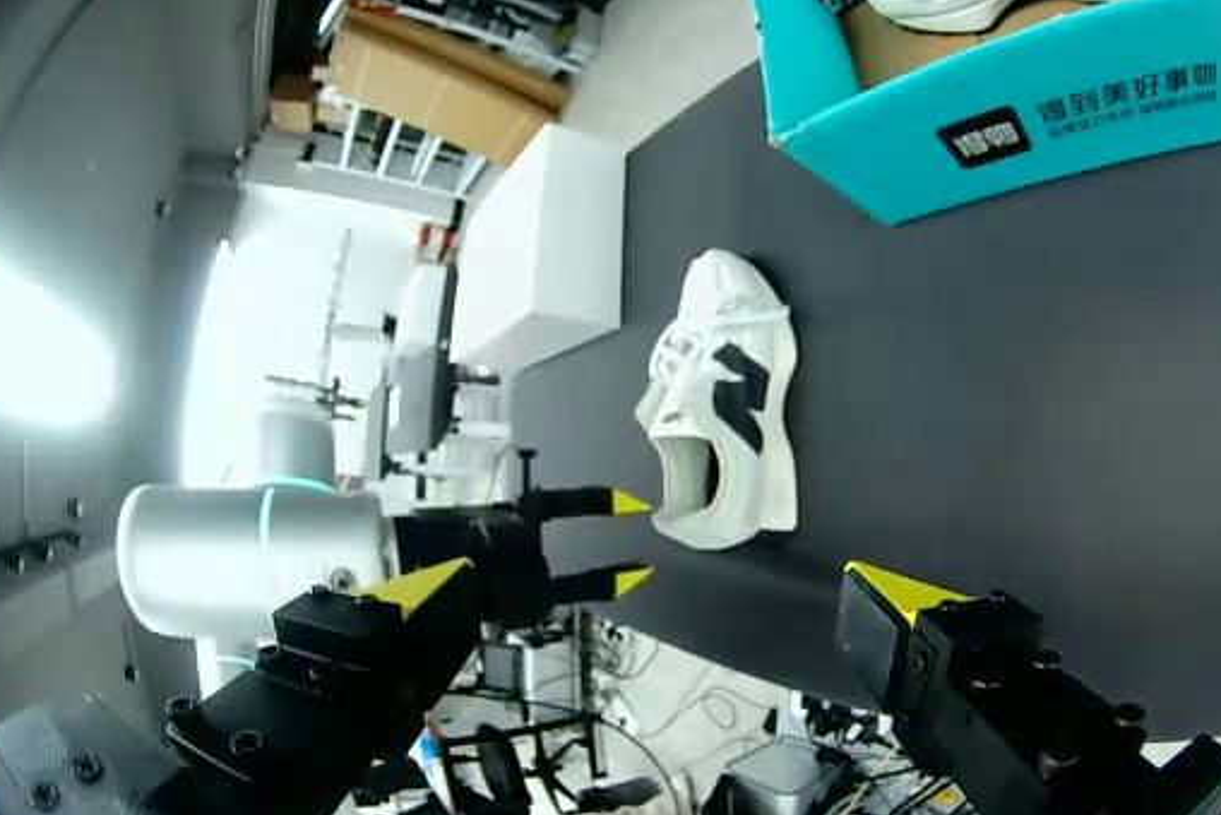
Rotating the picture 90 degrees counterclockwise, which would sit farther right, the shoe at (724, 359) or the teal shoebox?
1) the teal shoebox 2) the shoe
2) the shoe
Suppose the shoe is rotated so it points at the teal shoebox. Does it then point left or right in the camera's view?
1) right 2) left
1) right
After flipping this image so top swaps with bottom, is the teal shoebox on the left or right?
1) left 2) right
2) right
